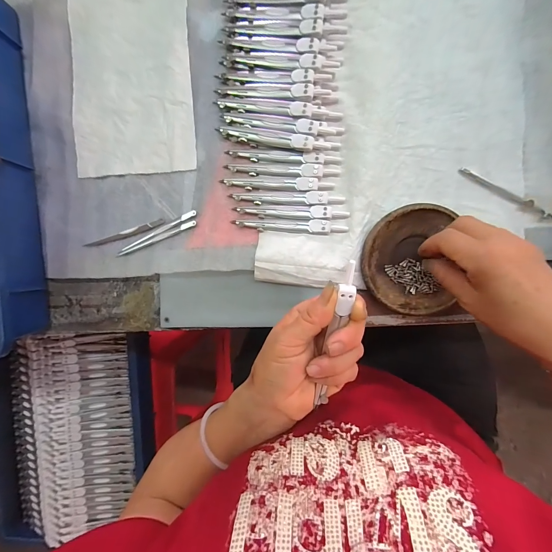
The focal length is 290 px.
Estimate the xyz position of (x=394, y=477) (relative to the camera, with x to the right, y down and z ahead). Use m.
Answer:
(0.083, 0.141, 0.205)

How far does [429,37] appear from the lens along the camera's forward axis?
0.305 meters

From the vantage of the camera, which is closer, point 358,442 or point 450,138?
point 358,442

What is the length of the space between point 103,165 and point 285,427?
0.359 m

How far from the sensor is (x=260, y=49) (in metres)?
0.321

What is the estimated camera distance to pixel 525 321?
21.6 cm

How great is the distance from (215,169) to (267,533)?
336 mm

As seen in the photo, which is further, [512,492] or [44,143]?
[44,143]

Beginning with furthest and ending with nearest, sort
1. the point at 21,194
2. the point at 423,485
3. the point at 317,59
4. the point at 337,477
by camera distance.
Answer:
the point at 21,194, the point at 317,59, the point at 337,477, the point at 423,485

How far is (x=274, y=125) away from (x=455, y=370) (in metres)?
0.420

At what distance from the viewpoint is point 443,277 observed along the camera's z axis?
26.8cm

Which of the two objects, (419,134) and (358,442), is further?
(419,134)

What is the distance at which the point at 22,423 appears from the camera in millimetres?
526

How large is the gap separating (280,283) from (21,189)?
325 mm

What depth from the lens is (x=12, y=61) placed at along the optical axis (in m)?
0.348

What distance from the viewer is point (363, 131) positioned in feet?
1.033

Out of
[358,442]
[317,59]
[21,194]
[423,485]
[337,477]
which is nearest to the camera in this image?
[423,485]

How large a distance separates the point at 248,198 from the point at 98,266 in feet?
0.667

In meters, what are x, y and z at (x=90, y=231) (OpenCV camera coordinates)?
(-0.231, -0.056, 0.363)

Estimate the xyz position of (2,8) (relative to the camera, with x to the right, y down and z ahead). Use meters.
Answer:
(-0.320, -0.313, 0.341)

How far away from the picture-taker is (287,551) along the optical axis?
180 mm

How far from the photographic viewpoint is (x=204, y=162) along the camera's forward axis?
1.129 feet

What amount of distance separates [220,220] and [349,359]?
214mm
